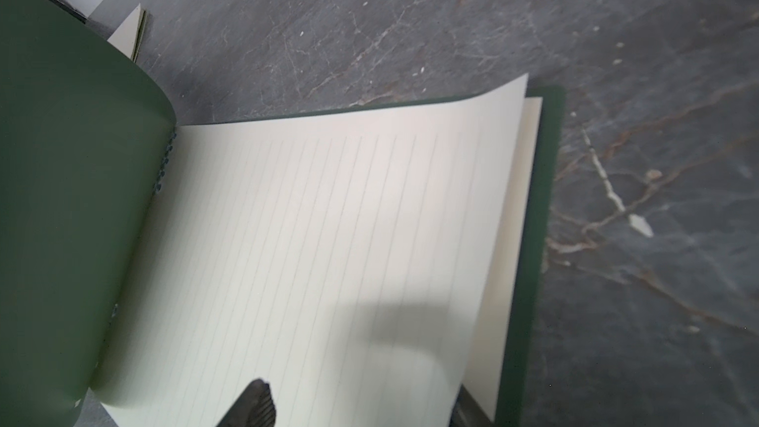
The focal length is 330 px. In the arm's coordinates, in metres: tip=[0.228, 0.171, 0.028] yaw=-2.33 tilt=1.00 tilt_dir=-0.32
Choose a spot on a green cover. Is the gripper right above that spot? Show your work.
Green cover: pixel (33, 124)
Spot straight below the gripper: (389, 390)
Gap right in the picture ≈ -0.136 m
Gap up in the picture ≈ 0.101 m
Picture right, in the arm's axes = (cos(yaw), sin(yaw)) = (cos(-2.33), sin(-2.33)) = (-0.688, -0.725)
Picture up, in the arm's axes = (-sin(yaw), cos(yaw)) = (0.725, -0.688)
Move = gap right · picture right + gap up · picture up = -0.136 · (-0.688, -0.725) + 0.101 · (0.725, -0.688) = (0.167, 0.029) m
Goal = tip + move = (0.228, 0.171) + (0.167, 0.029) = (0.395, 0.200) m
Length of the move = √(0.167² + 0.029²) = 0.169 m
Lined up (within 0.02 m)? 0.169 ≥ 0.02, so no
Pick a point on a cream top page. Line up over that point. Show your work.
Cream top page: pixel (309, 267)
Spot straight below the gripper: (389, 390)
Gap right in the picture ≈ -0.034 m
Gap up in the picture ≈ 0.042 m
Picture right, in the arm's axes = (cos(yaw), sin(yaw)) = (cos(-2.33), sin(-2.33)) = (-0.688, -0.725)
Picture up, in the arm's axes = (-sin(yaw), cos(yaw)) = (0.725, -0.688)
Move = gap right · picture right + gap up · picture up = -0.034 · (-0.688, -0.725) + 0.042 · (0.725, -0.688) = (0.054, -0.004) m
Goal = tip + move = (0.228, 0.171) + (0.054, -0.004) = (0.282, 0.167) m
Length of the move = √(0.054² + (-0.004)²) = 0.054 m
Lined up before the move (within 0.02 m)? 0.054 ≥ 0.02, so no
